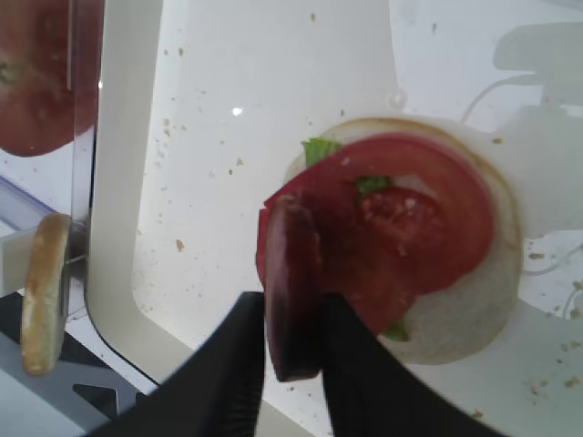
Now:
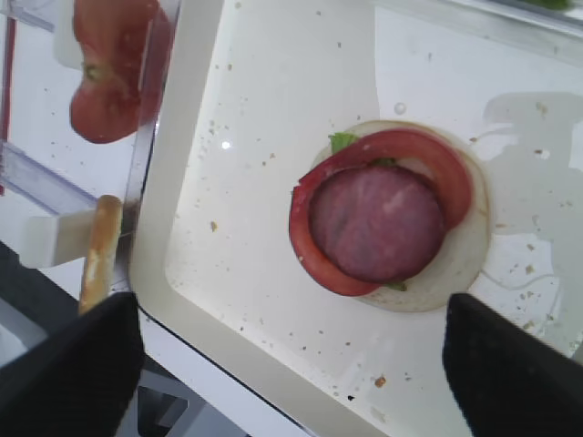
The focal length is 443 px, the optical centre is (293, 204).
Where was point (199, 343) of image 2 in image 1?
hidden
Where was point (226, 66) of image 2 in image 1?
[176, 51]
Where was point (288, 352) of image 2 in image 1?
[274, 392]
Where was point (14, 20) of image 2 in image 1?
out of view
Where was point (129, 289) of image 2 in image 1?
[91, 318]
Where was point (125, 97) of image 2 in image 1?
[56, 97]
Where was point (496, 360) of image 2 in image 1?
on the gripper
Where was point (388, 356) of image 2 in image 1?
hidden
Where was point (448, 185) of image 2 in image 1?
[461, 212]
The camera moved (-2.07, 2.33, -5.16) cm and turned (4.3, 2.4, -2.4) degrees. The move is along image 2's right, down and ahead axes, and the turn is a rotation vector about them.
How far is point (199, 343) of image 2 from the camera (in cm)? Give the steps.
In image 1: hidden, so can't triangulate
Depth ≈ 28.3 cm
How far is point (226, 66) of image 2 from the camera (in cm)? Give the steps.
In image 1: (176, 51)
Lens distortion: small
Without the rotation = (176, 51) rotated by (-4.3, -2.4, 2.4) degrees = (165, 81)
Parallax in x = 165 - 226 = -61 px
Pixels from centre = 165 - 293 = -128 px
Depth = (focal length * move right - pixels from centre * move ahead) / parallax = (443 * (-2.07) - (-128) * (-5.16)) / (-61) = (-917.01 - 660.48) / (-61) = -1577.49 / (-61) = 25.9 cm
